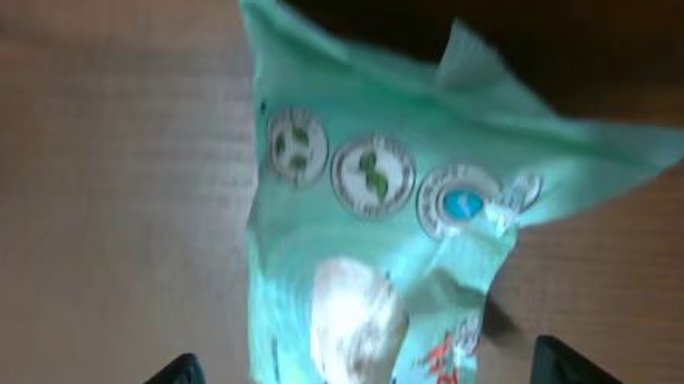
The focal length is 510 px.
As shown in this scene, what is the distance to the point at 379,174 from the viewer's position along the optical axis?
8.5 cm

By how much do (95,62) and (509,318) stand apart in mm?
128

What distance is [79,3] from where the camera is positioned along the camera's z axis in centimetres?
11.3

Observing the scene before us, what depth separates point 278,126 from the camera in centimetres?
9.1

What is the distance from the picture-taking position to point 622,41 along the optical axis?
0.333 feet

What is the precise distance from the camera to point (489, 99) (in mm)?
85

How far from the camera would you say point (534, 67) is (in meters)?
0.106

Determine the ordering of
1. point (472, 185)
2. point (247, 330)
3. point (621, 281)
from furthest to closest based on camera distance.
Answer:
point (247, 330) → point (621, 281) → point (472, 185)

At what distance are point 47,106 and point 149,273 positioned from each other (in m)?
0.055

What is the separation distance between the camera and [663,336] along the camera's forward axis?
0.458ft

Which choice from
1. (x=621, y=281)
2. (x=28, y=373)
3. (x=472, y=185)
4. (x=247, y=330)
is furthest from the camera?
(x=28, y=373)

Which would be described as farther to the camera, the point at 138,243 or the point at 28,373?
the point at 28,373

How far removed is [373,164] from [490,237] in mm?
28

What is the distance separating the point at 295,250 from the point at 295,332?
0.024 meters

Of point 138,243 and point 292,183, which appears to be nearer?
point 292,183

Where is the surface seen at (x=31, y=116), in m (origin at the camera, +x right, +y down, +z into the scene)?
(-0.079, -0.019, 0.129)

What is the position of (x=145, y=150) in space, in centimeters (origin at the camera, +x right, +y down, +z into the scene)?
(-5.0, -1.0, 13.0)

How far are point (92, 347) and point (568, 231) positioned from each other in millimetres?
159

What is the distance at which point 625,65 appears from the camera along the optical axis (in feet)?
0.341

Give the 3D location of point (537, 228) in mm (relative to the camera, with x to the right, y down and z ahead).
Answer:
(50, 9, 127)

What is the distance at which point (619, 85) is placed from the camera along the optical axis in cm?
10.6

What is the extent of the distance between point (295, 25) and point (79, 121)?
70 millimetres

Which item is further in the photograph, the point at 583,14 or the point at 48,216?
the point at 48,216
